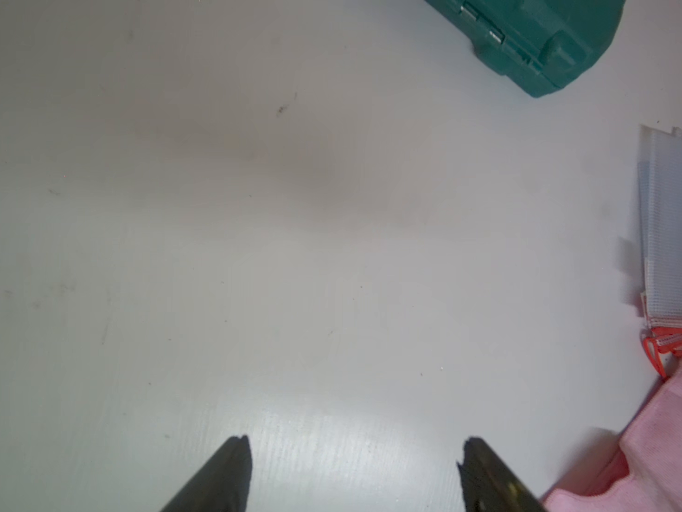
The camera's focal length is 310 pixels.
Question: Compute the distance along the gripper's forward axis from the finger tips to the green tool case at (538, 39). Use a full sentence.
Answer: Measured along the approach axis, the fingertips are short of the green tool case at (538, 39) by 7.5 inches.

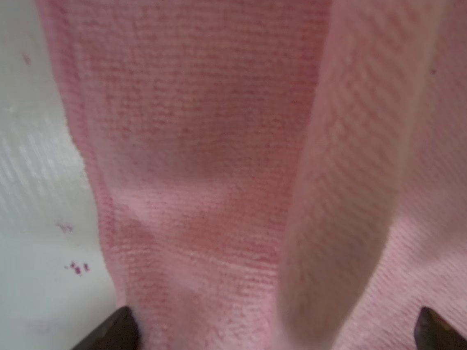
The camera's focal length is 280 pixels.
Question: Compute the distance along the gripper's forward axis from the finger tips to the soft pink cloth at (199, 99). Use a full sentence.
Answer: Measured along the approach axis, the fingertips are short of the soft pink cloth at (199, 99) by 0.4 inches.

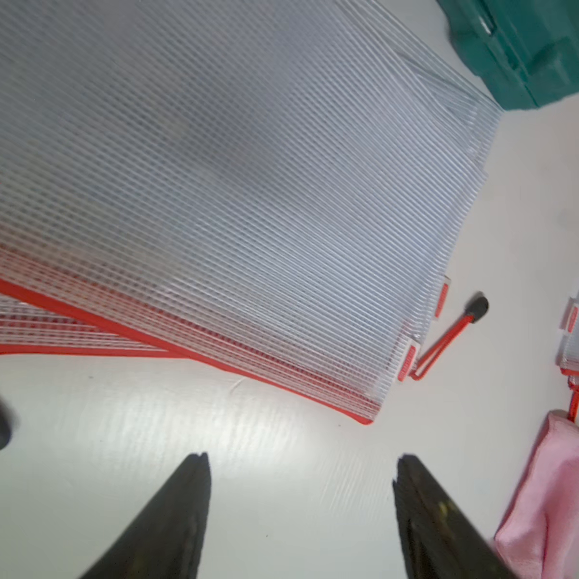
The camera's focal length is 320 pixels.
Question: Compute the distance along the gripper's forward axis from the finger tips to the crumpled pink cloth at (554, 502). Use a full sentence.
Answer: Measured along the approach axis, the fingertips are short of the crumpled pink cloth by 6.2 inches.

